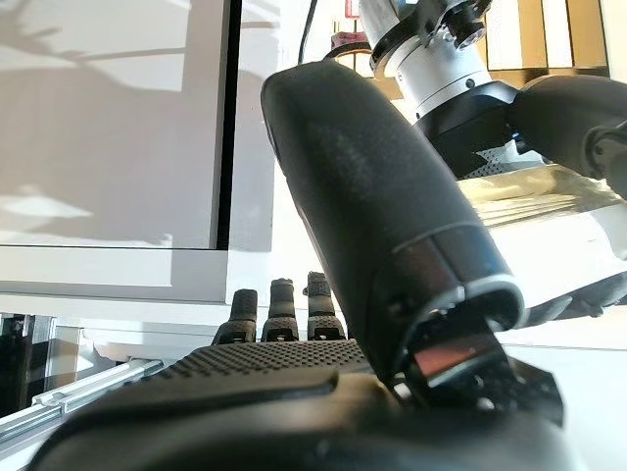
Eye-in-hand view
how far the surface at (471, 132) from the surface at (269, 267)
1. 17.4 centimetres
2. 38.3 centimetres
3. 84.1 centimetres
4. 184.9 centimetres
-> 1. 17.4 centimetres
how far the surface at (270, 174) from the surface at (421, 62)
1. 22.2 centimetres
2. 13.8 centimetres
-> 2. 13.8 centimetres
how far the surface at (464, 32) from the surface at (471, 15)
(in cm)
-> 0.8 centimetres
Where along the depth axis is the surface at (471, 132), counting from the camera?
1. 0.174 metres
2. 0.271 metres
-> 1. 0.174 metres
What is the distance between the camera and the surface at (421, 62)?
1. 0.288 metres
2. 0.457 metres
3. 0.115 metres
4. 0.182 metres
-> 4. 0.182 metres
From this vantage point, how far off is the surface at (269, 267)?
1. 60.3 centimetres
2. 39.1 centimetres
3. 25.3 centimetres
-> 3. 25.3 centimetres
